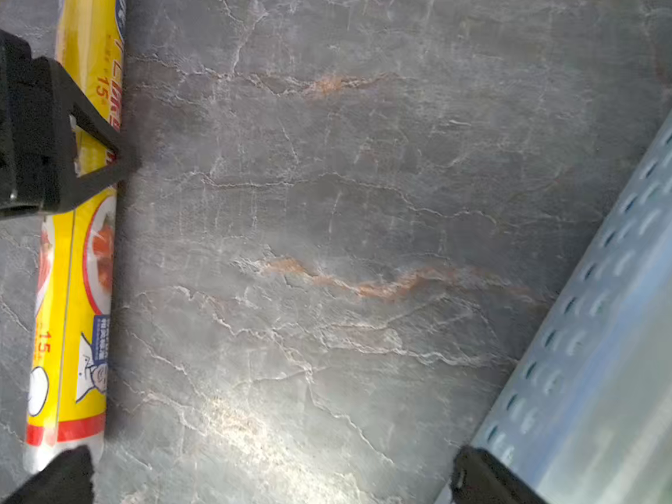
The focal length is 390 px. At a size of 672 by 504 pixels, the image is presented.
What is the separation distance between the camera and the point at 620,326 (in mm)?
158

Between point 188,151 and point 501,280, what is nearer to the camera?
point 501,280

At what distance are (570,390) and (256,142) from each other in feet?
0.60

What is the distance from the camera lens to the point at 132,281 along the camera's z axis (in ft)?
0.76

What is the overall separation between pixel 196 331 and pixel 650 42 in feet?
0.85

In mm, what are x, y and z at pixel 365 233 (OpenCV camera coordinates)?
(14, -9, 215)

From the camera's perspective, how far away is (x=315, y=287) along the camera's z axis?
0.21m

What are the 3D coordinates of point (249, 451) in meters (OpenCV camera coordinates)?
(-0.048, 0.102, 0.210)

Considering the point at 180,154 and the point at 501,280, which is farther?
the point at 180,154

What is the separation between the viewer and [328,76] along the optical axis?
0.746 ft

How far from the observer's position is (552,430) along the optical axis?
15.7cm

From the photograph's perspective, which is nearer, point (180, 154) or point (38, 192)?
point (38, 192)

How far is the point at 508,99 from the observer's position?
8.37 inches

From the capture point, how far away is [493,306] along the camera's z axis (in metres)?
0.20

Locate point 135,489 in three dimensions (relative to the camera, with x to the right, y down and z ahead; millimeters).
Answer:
(-120, 133, 216)

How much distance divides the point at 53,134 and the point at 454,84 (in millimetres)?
196

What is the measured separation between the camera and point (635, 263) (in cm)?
16.2

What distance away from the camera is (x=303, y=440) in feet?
0.68

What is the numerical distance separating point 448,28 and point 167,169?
0.577 feet

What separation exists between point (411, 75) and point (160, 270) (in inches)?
6.99

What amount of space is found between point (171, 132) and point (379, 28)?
0.447ft
